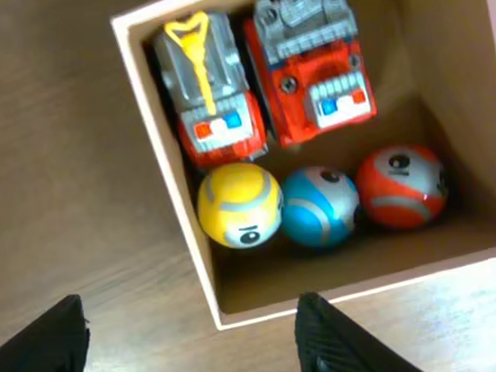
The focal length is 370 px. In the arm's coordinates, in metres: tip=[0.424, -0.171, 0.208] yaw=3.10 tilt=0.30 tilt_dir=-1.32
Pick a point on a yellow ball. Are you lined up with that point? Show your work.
Yellow ball: at (241, 198)
Spot straight below the gripper: (214, 198)
Gap right in the picture ≈ 0.017 m
Gap up in the picture ≈ 0.001 m
Picture right, in the arm's axes = (cos(yaw), sin(yaw)) = (cos(3.10), sin(3.10)) = (-0.999, 0.042)
Picture up, in the arm's axes = (-sin(yaw), cos(yaw)) = (-0.042, -0.999)
Move = gap right × picture right + gap up × picture up = 0.017 × (-0.999, 0.042) + 0.001 × (-0.042, -0.999) = (-0.017, 0.000) m
New position = tip + move = (0.424, -0.171) + (-0.017, 0.000) = (0.407, -0.171) m
Distance to move = √((-0.017)² + 0.000²) = 0.017 m
Lined up (within 0.02 m)? 0.017 < 0.02, so yes
